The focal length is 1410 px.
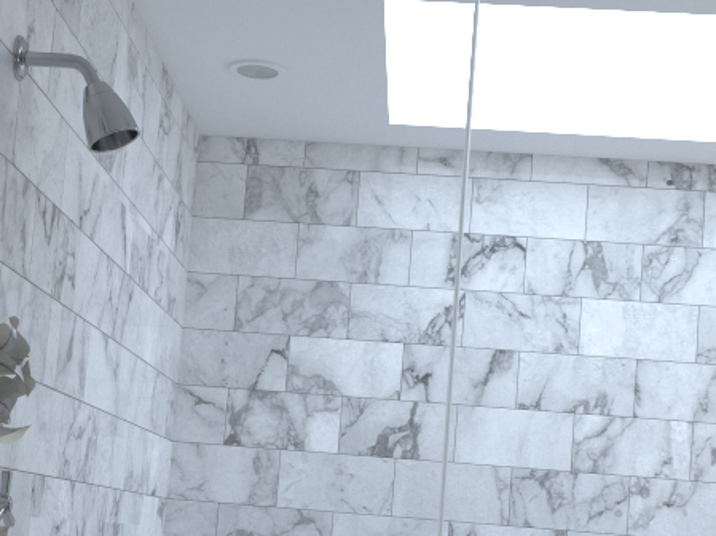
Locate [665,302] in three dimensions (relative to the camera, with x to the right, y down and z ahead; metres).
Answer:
(1.36, 0.16, 6.36)

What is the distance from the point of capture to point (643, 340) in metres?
6.27

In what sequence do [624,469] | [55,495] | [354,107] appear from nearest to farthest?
[55,495] → [624,469] → [354,107]

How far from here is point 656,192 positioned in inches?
262

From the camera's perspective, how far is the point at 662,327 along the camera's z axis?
20.7ft

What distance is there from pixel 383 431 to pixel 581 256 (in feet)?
4.07

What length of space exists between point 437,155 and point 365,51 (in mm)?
676

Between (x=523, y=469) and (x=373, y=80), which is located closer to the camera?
(x=523, y=469)

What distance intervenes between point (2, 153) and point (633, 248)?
2.84m

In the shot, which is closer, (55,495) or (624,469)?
(55,495)

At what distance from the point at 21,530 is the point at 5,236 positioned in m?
1.17

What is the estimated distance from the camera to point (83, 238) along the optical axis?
582 centimetres

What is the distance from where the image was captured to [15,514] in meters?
4.94

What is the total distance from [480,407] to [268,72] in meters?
1.86

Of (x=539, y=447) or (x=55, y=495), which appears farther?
(x=539, y=447)

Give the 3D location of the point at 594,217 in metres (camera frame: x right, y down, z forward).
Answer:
(1.09, -0.23, 6.63)

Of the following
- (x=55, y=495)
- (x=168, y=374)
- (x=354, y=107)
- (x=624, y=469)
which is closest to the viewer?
(x=55, y=495)

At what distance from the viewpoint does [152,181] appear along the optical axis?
6459 mm

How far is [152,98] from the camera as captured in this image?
21.6ft

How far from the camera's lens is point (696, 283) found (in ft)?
21.0

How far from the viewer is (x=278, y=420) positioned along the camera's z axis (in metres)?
6.27

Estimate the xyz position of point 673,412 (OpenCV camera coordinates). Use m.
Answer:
(1.34, 0.62, 6.06)

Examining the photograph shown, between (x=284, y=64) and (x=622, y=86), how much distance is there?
1583mm
